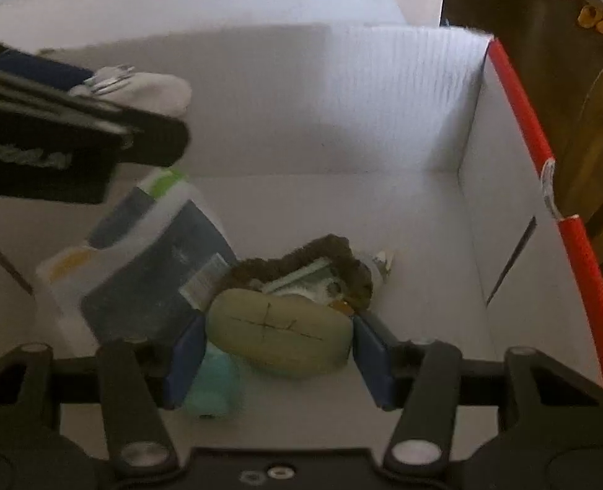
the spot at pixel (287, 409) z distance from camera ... 21.7 cm
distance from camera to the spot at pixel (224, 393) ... 20.5 cm
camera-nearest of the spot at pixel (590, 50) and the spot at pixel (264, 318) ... the spot at pixel (264, 318)
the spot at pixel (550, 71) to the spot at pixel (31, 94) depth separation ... 152.0 cm
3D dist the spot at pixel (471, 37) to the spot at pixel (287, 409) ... 21.2 cm
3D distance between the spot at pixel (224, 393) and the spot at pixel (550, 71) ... 192.5 cm
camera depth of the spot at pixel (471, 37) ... 21.4 cm
